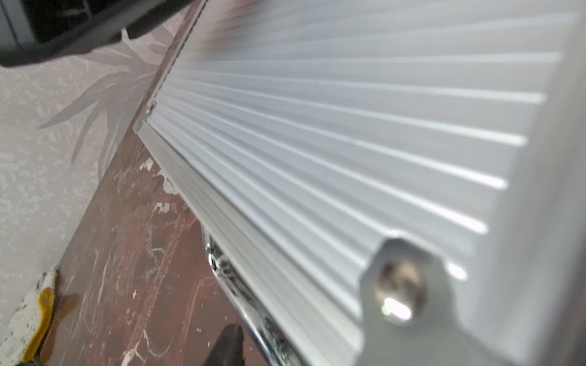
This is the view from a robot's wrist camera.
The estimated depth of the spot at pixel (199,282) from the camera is 202 mm.
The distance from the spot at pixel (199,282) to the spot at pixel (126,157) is 349 mm.
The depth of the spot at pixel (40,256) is 602 mm.
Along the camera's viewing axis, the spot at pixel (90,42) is 94 mm out.
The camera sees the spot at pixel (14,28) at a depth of 82 mm.
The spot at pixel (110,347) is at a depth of 265 mm.
